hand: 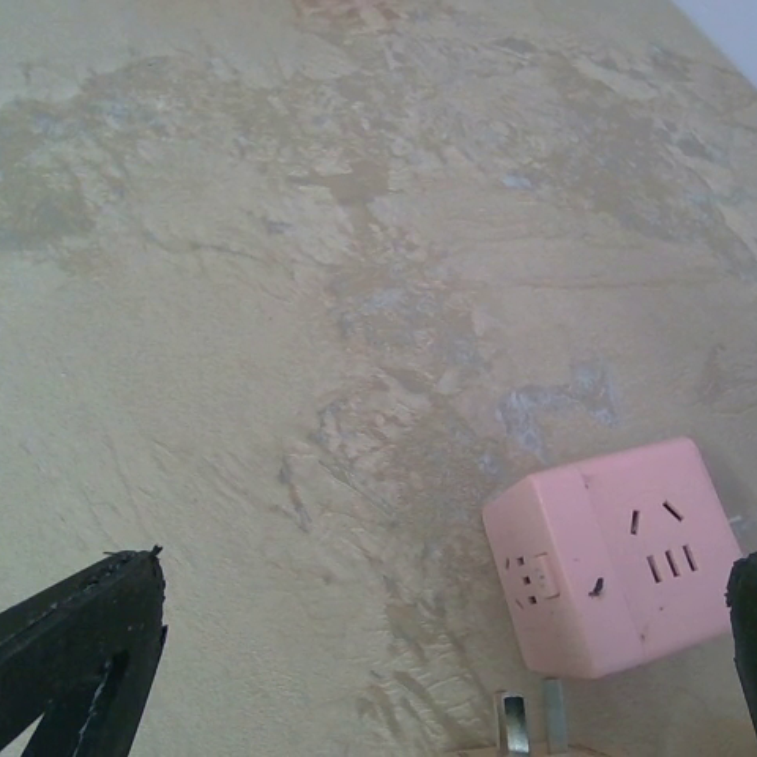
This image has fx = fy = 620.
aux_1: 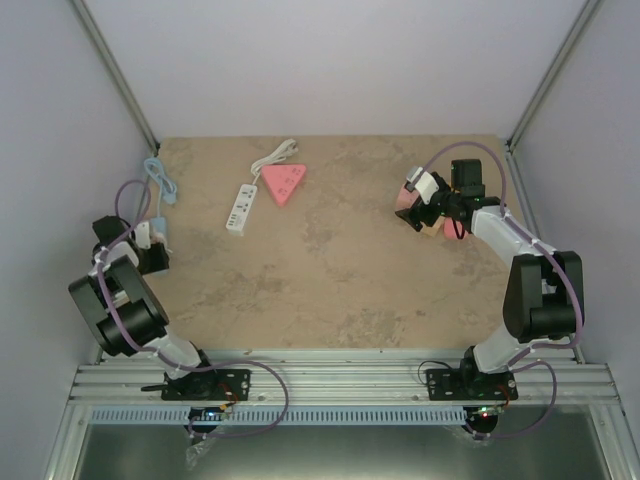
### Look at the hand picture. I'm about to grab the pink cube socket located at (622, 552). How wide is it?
7.9 centimetres

